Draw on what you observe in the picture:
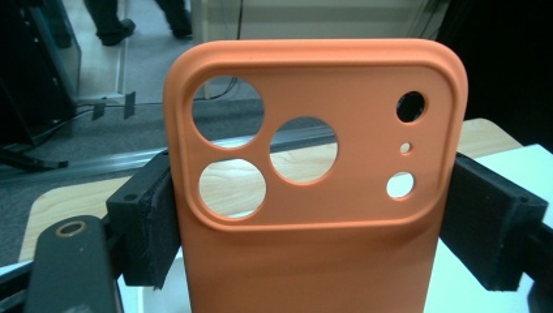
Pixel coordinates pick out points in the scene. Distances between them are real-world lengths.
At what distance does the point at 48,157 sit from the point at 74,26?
1221mm

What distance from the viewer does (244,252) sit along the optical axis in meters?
0.08

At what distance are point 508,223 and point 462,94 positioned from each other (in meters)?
0.03

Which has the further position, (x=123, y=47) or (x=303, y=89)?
(x=123, y=47)

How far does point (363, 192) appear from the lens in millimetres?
79

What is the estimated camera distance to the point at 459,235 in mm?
81

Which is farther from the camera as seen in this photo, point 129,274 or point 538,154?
point 538,154

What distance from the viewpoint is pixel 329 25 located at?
150.5 cm

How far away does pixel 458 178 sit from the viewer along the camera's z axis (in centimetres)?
7.9

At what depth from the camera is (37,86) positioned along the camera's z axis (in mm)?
1147

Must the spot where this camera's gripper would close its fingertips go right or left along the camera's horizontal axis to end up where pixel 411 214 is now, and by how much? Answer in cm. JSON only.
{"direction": "right", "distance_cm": 3.0}

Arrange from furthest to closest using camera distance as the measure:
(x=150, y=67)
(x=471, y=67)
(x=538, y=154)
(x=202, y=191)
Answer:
(x=150, y=67) > (x=471, y=67) > (x=538, y=154) > (x=202, y=191)

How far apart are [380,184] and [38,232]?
1.203 feet

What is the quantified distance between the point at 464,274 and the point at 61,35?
188.0cm

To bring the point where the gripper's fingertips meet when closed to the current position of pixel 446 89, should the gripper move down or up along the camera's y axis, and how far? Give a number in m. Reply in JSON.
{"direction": "up", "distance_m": 0.019}

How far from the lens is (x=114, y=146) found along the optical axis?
1258mm

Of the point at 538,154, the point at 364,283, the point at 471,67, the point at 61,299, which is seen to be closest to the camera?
the point at 61,299

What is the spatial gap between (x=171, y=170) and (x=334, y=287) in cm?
6.1

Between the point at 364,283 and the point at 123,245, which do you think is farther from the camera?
the point at 364,283

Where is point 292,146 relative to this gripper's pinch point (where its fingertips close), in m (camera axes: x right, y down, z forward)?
(0.072, -0.052, 1.319)

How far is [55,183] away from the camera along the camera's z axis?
1084 millimetres

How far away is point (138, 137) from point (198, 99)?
0.42 m

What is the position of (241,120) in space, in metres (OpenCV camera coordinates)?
(-0.186, -0.194, 1.526)

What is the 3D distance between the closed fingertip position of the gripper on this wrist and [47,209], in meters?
0.35

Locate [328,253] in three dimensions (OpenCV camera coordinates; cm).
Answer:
(1.5, 2.9, 8.4)

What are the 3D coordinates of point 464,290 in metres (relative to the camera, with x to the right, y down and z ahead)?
(0.210, 0.149, 0.313)

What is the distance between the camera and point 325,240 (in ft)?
0.27
